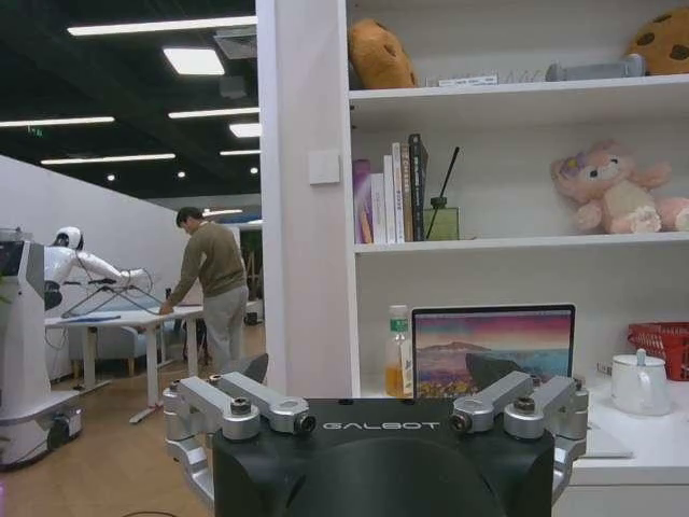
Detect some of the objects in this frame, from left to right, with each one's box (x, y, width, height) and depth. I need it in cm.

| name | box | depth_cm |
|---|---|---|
| white humanoid robot | [0, 227, 150, 243] | 247.6 |
| white table | [45, 306, 157, 117] | 335.2 |
| gray sofa | [67, 304, 117, 74] | 449.3 |
| brown plush cookie | [348, 19, 69, 70] | 94.3 |
| book | [353, 159, 19, 84] | 100.5 |
| book | [370, 173, 16, 71] | 100.2 |
| book | [383, 155, 14, 88] | 99.3 |
| book | [392, 142, 13, 101] | 99.4 |
| book | [400, 143, 14, 99] | 99.4 |
| book | [409, 134, 19, 107] | 99.3 |
| laptop | [411, 305, 164, 92] | 80.6 |
| book | [438, 74, 60, 13] | 102.1 |
| gray dumbbell | [546, 54, 100, 28] | 95.7 |
| pink teddy bear | [551, 140, 138, 94] | 106.1 |
| white table | [553, 377, 136, 140] | 58.0 |
| white ceramic mug | [611, 349, 61, 67] | 77.3 |
| brown plush cookie | [628, 6, 61, 69] | 105.2 |

